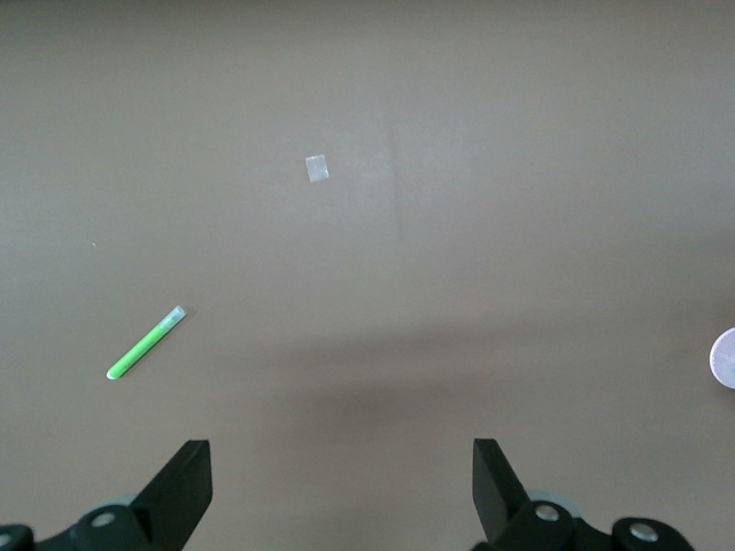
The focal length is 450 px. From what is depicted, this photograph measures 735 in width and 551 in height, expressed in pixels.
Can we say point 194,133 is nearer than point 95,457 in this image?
Yes

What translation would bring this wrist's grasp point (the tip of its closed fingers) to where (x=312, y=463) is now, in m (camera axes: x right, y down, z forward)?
(-0.066, 0.179, 0.421)

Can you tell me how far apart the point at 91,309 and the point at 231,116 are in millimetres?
309

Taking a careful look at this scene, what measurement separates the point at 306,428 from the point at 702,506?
1.721 ft

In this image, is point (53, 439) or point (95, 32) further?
point (53, 439)

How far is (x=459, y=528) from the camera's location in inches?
23.11

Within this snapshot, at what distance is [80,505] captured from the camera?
60.2 centimetres

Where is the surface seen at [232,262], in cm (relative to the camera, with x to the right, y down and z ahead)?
(-17.5, -2.3, 56.3)

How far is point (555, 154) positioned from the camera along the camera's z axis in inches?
21.18

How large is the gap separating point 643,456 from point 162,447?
0.631 m

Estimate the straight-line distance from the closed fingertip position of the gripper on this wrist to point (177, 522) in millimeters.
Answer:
60

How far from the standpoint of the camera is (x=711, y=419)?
0.563 meters

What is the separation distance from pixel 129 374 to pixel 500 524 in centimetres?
58.5

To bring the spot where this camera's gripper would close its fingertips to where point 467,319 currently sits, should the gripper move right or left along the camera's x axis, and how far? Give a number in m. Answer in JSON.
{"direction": "right", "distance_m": 0.132}

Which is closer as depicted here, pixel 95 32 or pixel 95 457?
pixel 95 32

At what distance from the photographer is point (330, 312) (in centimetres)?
56.6

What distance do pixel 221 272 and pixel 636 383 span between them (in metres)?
0.548

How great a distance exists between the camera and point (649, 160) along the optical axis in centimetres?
53.5

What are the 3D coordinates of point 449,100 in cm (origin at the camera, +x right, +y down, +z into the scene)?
(9.5, -21.8, 53.6)

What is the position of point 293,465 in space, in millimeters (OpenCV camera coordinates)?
(-103, 245, 586)

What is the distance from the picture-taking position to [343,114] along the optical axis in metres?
0.542

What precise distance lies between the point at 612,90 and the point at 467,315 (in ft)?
1.053

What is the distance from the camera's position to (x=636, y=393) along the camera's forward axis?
1.848ft

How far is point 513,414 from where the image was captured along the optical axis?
570 millimetres

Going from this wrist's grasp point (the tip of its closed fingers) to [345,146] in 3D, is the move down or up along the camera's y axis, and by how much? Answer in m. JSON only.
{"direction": "up", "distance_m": 0.227}
